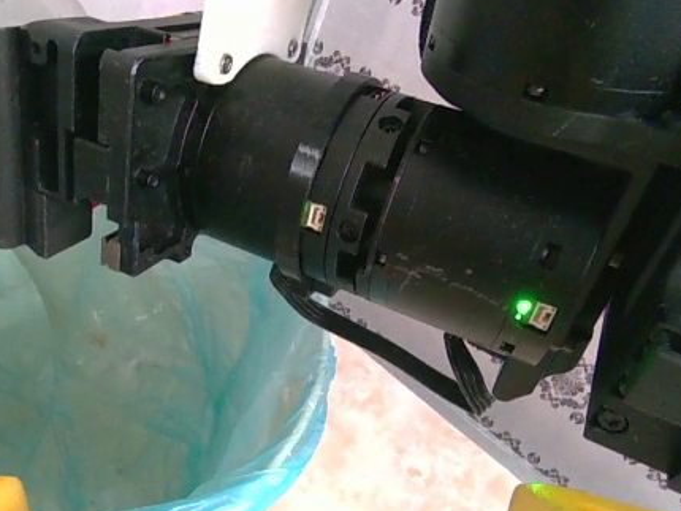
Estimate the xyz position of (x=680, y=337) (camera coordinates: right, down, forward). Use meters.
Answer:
(0.062, 0.015, 0.122)

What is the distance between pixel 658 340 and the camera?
12.1 cm

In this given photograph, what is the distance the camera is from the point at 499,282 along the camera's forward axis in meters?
0.14

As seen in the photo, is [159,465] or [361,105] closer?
[361,105]

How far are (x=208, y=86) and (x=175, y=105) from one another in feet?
0.04

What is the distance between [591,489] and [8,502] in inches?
27.43

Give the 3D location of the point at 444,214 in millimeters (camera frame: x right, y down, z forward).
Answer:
(23, -9, 144)

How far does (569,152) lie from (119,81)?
98mm

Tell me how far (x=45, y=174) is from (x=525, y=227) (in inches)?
4.61

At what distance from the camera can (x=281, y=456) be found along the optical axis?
0.20m

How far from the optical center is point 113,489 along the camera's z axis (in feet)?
1.42

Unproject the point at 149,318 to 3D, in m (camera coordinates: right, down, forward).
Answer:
(-0.123, 0.041, 0.390)

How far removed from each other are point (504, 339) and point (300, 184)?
0.196 ft

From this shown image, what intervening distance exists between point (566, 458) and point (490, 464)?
101 mm

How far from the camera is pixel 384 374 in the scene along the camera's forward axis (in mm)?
663

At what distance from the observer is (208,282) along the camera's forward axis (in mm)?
346

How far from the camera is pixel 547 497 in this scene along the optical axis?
0.09 metres

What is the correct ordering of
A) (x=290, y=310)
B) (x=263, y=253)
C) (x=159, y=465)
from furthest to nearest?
(x=159, y=465) → (x=290, y=310) → (x=263, y=253)

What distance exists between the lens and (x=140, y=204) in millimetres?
152

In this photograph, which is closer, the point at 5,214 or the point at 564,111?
the point at 564,111

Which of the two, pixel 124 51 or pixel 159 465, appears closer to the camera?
pixel 124 51

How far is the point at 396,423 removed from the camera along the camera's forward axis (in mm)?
621

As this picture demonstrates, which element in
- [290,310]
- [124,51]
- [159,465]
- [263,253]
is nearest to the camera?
[124,51]
